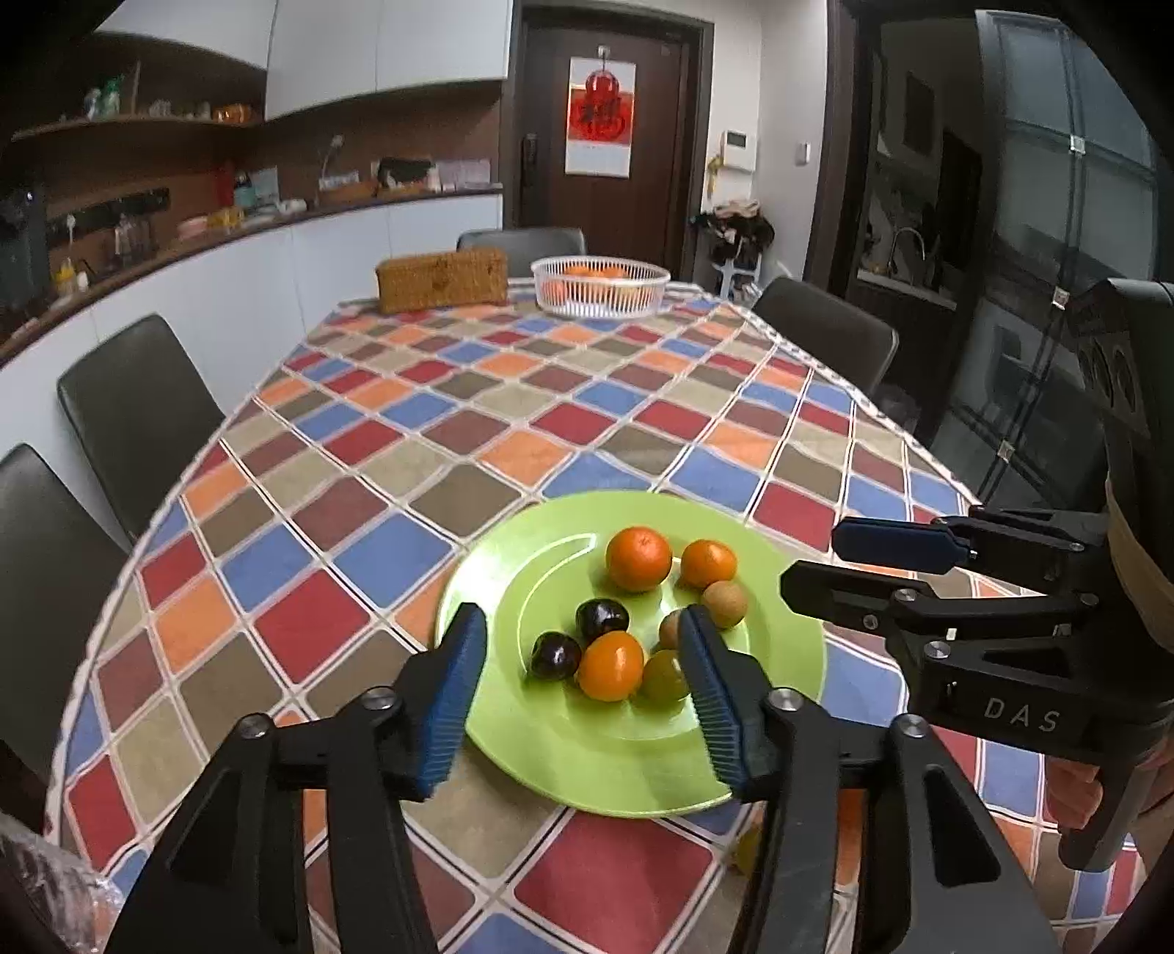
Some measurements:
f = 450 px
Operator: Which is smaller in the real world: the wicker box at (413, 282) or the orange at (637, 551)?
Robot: The orange
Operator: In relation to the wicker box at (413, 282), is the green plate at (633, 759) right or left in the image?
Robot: Right
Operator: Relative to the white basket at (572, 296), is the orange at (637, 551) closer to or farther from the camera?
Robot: Closer
